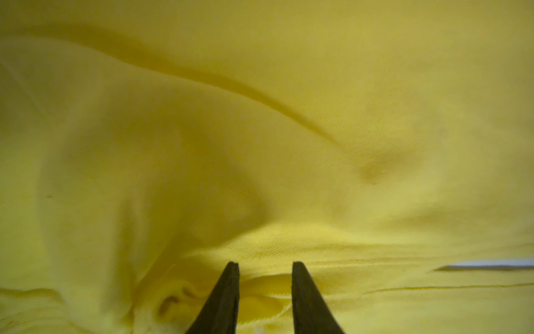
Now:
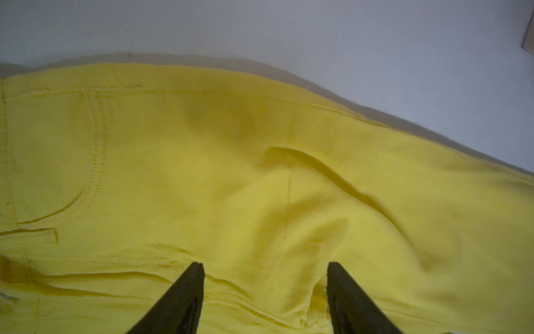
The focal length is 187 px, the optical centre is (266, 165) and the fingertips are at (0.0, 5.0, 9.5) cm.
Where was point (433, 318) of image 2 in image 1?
[408, 255]
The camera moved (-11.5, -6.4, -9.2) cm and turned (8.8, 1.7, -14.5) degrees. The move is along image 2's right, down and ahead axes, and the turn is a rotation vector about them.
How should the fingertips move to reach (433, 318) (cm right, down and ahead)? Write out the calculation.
Same point in image 1: (408, 255)
Lens distortion: small
Corrected for the turn = (408, 255) rotated by (-8.8, -1.7, 14.5) degrees = (381, 327)
Parallax in x = 381 - 433 = -52 px
Pixels from centre = 381 - 266 = 115 px
Depth = (focal length * move right - pixels from centre * move ahead) / parallax = (187 * (-11.5) - 115 * (-9.2)) / (-52) = (-2150.5 - (-1058)) / (-52) = -1092.5 / (-52) = 21.0 cm
Right of the camera ≈ 18.9 cm
Down from the camera ≈ 16.2 cm
Offset = (right, down, depth) - fingertips = (18.9, 16.2, 21.0) - (0.0, 5.0, 9.5) = (18.9, 11.2, 11.5) cm
Would the fingertips close on that exact spot? no
